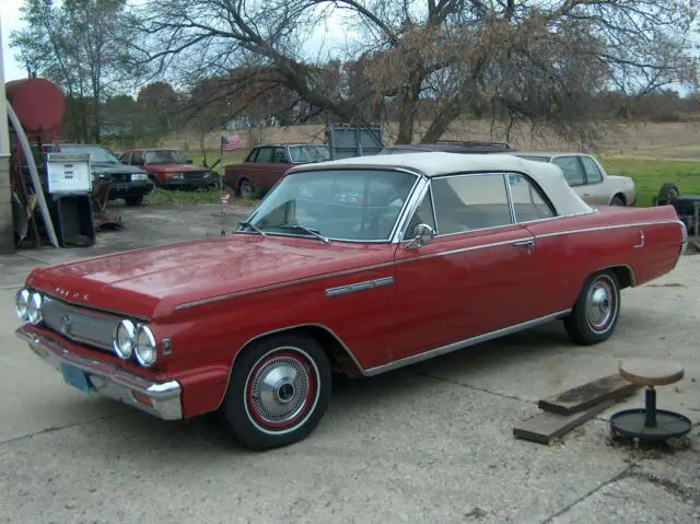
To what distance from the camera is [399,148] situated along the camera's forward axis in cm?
1295

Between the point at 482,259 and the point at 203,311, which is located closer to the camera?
the point at 203,311

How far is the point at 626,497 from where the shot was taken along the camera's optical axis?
3.54 metres

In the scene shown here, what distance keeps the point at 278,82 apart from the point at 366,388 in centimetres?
1913

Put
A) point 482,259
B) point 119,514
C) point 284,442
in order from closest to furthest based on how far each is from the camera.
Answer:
1. point 119,514
2. point 284,442
3. point 482,259

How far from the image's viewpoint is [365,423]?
15.0 feet

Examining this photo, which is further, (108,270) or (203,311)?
(108,270)

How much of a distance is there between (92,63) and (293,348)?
109 ft

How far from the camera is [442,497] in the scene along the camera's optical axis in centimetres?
360

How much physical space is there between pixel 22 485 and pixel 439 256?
2.73 meters

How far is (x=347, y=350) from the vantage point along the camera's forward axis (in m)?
4.36

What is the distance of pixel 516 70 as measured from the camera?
17.4 m

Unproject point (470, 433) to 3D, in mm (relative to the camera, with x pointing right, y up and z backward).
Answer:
(709, -1008, -4387)

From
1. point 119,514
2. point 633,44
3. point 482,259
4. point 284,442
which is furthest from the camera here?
point 633,44

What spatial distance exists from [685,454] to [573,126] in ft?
56.2

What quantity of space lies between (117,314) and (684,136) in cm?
5124

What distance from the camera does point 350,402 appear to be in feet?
16.4

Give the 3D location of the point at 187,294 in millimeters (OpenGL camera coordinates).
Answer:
(-817, -165, -3760)

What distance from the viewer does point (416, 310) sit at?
4.68 metres

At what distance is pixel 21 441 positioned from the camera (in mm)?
4422

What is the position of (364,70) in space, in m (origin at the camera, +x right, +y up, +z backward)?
(0.38, 4.86, -18.98)

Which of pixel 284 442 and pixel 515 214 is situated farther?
pixel 515 214

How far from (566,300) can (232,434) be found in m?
2.96
